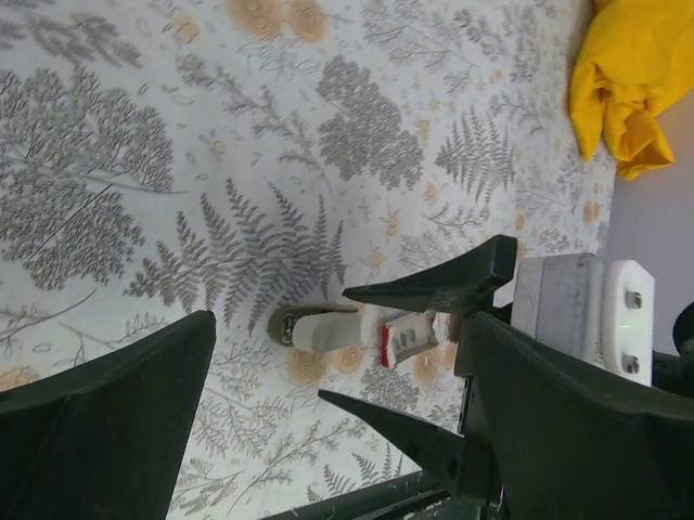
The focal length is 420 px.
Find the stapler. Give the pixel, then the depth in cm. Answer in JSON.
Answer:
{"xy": [325, 328], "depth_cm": 27.9}

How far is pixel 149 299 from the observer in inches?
9.13

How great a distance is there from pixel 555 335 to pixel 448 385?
0.335 metres

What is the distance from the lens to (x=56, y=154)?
0.650 feet

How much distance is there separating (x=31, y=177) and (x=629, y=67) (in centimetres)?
70.0

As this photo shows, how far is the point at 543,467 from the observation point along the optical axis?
0.093m

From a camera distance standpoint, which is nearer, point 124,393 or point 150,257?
point 124,393

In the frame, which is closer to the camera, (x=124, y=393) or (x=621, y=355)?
(x=124, y=393)

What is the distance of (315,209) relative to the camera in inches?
12.00

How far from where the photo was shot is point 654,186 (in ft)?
2.510

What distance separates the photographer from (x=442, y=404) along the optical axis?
0.436 meters

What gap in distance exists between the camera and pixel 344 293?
0.903 feet

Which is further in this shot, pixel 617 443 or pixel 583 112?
pixel 583 112

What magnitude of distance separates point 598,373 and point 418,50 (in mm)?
350

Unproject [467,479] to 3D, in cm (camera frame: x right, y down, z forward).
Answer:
(4.7, 8.5, 16.5)

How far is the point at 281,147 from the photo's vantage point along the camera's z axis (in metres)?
0.282

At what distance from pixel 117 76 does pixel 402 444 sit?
0.235 metres

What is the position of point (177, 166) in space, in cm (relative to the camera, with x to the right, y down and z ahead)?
(-9.7, -5.6, 23.6)
